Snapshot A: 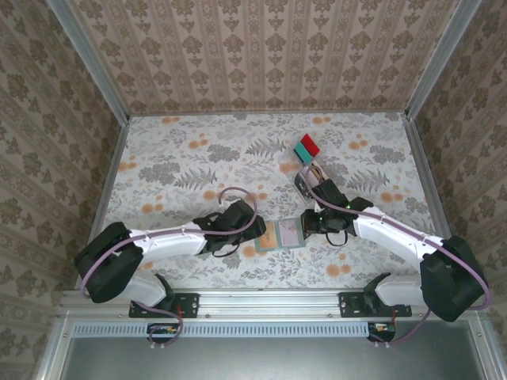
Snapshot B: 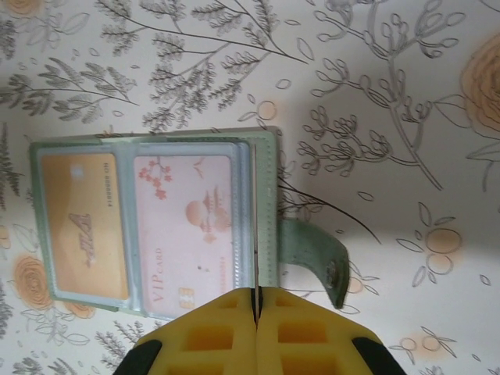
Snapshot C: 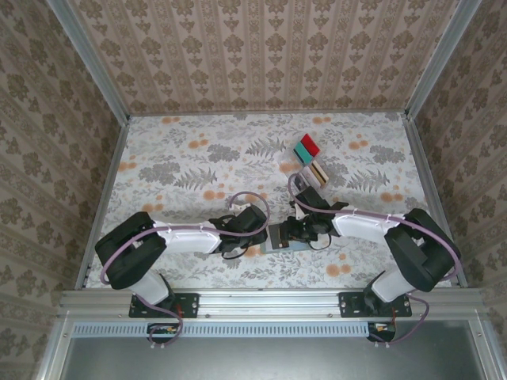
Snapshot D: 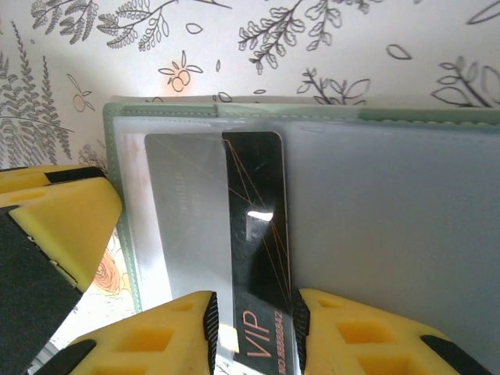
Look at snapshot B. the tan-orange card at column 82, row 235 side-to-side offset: left 10.2cm
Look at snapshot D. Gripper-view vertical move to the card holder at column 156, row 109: up
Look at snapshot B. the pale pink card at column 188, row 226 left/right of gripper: left
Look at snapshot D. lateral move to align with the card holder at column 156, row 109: left 3.6cm
